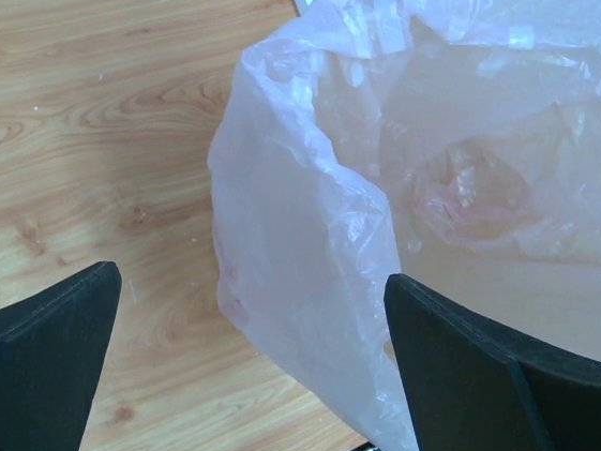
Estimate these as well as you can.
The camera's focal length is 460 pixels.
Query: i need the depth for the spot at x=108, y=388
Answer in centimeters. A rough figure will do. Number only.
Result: 38
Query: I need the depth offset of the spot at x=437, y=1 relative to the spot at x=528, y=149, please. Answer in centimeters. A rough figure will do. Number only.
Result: -10
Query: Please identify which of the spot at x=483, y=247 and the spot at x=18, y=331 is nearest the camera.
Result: spot at x=18, y=331
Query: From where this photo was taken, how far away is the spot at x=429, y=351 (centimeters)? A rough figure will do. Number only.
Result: 12
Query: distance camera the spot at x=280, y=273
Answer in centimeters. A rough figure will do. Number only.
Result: 21
